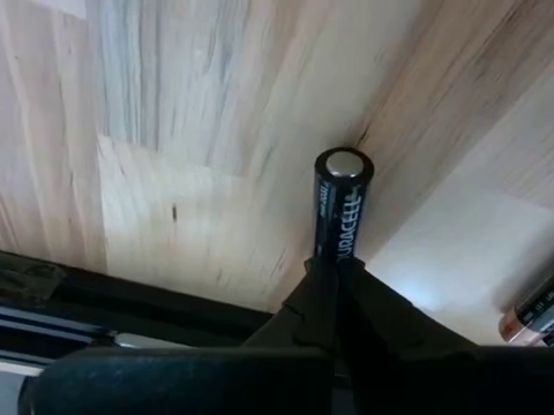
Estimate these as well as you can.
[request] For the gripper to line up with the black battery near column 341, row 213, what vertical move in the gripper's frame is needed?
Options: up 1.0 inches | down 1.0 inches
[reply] up 1.0 inches
